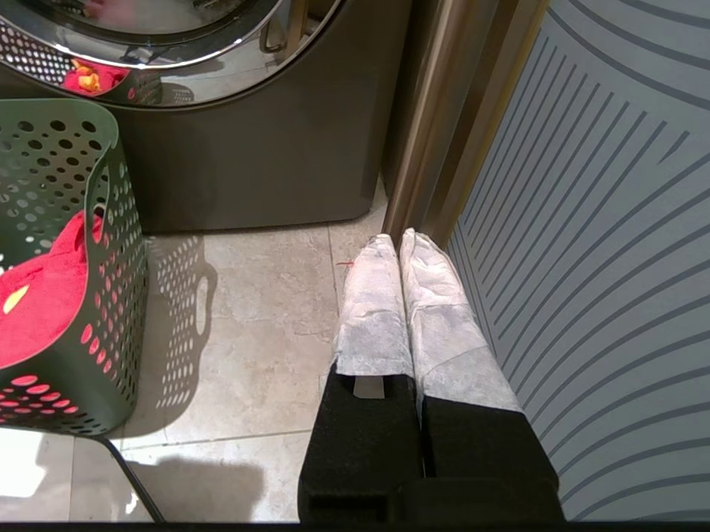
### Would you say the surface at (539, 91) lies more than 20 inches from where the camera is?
No

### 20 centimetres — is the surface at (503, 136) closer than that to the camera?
No

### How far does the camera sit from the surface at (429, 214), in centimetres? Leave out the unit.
39.9

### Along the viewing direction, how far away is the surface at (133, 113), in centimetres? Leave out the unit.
65.5

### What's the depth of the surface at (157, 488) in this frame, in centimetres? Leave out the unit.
63.8

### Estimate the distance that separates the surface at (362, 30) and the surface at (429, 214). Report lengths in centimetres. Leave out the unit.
34.4

